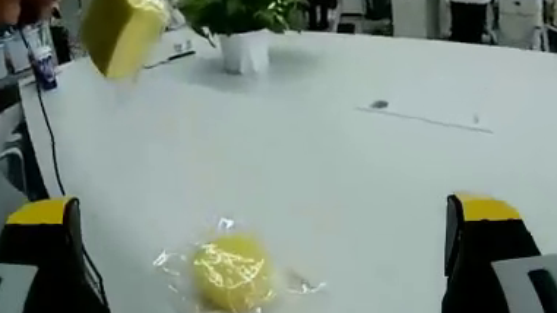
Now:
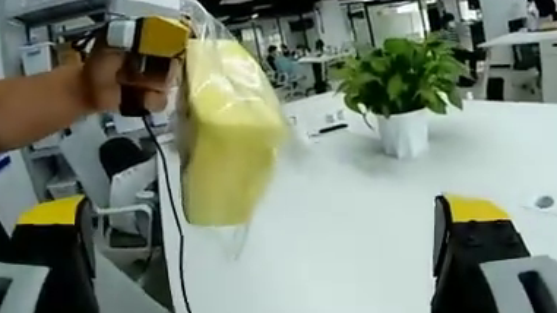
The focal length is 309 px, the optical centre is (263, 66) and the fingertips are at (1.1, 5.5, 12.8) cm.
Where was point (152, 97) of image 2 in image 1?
[46, 10]
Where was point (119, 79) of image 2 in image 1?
out of view
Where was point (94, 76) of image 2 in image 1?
out of view
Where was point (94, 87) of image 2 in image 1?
[2, 0]
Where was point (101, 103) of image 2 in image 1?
[5, 14]
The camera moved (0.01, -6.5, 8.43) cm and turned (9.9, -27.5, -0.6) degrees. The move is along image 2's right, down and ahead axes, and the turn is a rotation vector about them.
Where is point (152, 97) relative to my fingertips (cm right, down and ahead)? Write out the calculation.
Match in image 1: (46, 10)
Lens distortion: too large to triangulate
Depth ≈ 29.5 cm
Right of the camera ≈ -11.2 cm
Down from the camera ≈ 3.1 cm
Offset = (right, down, depth) − fingertips = (-11.2, 3.1, 29.5) − (1.1, 5.5, 12.8) = (-12.3, -2.4, 16.7) cm
If I closed now, would that point be between the fingertips? no
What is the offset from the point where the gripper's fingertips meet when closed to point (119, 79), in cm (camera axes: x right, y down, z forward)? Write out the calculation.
Match in image 1: out of view, so can't triangulate
Depth ≈ 29.2 cm
Right of the camera ≈ -14.9 cm
Down from the camera ≈ 1.4 cm
Offset = (right, down, depth) − fingertips = (-14.9, 1.4, 29.2) − (1.1, 5.5, 12.8) = (-16.0, -4.1, 16.4) cm
If I closed now, would that point be between the fingertips? no
